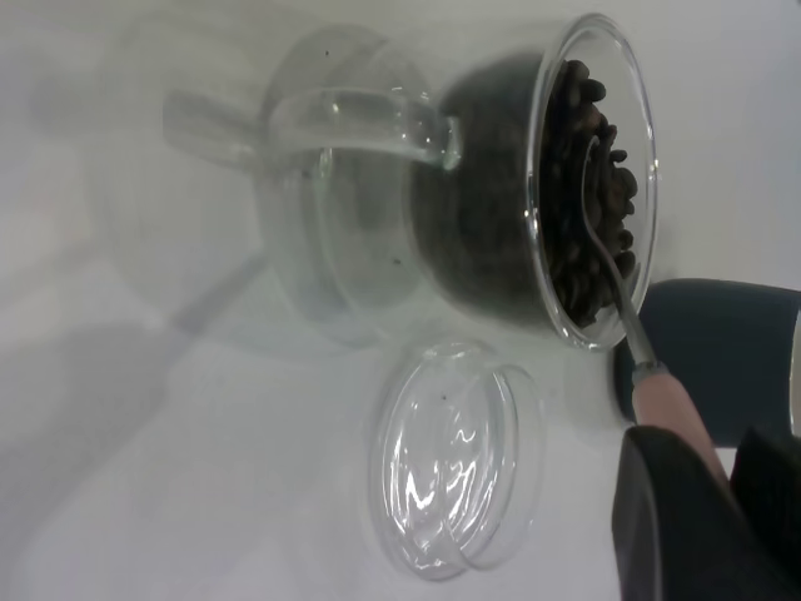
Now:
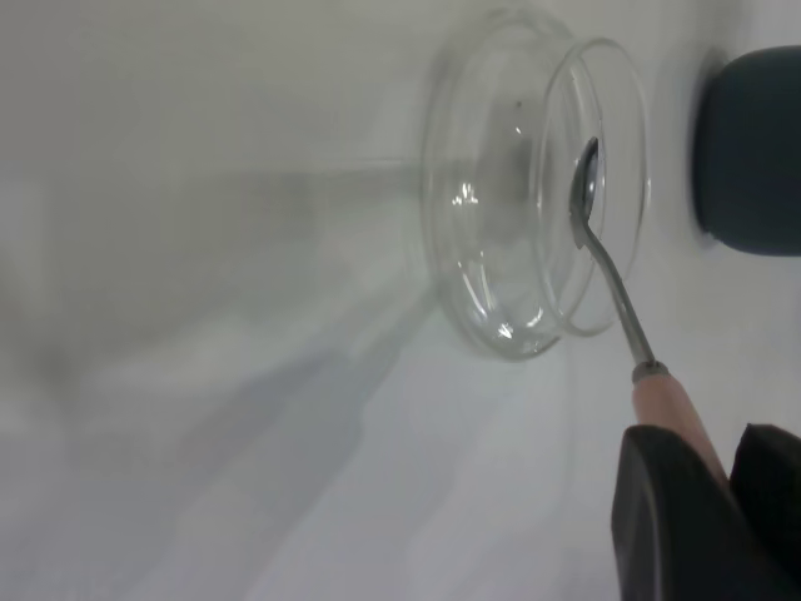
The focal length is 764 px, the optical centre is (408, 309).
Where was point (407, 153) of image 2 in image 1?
[356, 458]
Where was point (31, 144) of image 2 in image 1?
[120, 542]
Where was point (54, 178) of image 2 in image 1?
[131, 557]
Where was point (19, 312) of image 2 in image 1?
out of view
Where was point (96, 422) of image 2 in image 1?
out of view
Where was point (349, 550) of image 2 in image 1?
out of view
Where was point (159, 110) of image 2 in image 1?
[191, 495]
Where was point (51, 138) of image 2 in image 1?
[131, 535]
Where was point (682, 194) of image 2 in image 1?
[602, 400]
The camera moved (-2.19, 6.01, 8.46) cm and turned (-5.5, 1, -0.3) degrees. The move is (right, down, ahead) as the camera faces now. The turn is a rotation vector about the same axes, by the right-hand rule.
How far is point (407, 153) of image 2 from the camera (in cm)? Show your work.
In image 1: (356, 458)
Lens distortion: small
Corrected for the turn = (356, 458) rotated by (5.5, -1, 0.3) degrees = (343, 383)
Disparity in y = 383 - 153 = 230 px
Pixels from centre = 383 - 309 = 74 px
Depth = (focal length × move down - pixels from centre × move ahead) / disparity = (764 × 6.01 - 74 × 8.46) / 230 = (4591.64 - 626.04) / 230 = 3965.6 / 230 = 17.2 cm
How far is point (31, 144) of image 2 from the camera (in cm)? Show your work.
In image 1: (120, 542)
Lens distortion: small
Corrected for the turn = (120, 542) rotated by (5.5, -1, 0.3) degrees = (111, 464)
Disparity in y = 464 - 144 = 320 px
Pixels from centre = 464 - 309 = 155 px
Depth = (focal length × move down - pixels from centre × move ahead) / disparity = (764 × 6.01 - 155 × 8.46) / 320 = (4591.64 - 1311.3) / 320 = 3280.34 / 320 = 10.3 cm
